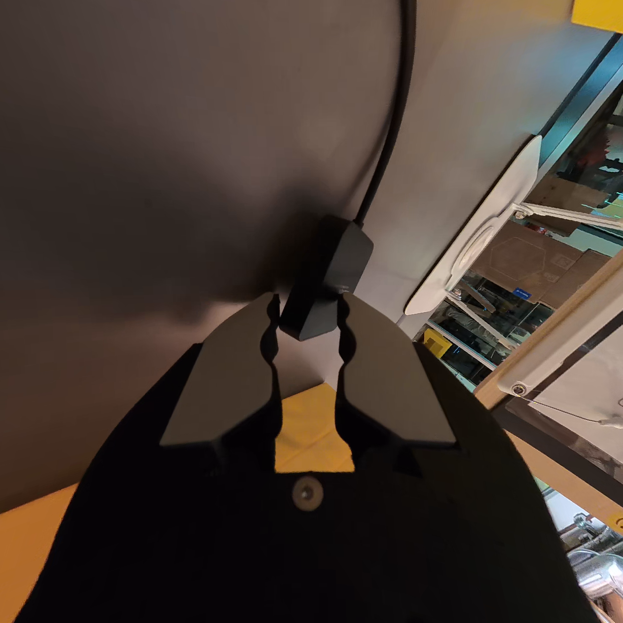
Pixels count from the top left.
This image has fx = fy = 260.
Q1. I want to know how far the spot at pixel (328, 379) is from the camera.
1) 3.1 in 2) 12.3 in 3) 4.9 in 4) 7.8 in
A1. 2)

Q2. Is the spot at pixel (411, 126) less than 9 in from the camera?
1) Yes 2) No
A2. 1)

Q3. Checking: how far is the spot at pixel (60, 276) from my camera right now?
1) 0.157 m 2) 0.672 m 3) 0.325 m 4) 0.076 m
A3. 4)

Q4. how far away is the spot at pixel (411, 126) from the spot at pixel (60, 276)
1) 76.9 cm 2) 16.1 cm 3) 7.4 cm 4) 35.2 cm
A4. 2)

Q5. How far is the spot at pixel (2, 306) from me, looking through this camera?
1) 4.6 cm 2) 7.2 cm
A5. 2)

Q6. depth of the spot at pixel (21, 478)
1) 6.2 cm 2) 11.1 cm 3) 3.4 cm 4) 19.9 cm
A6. 2)

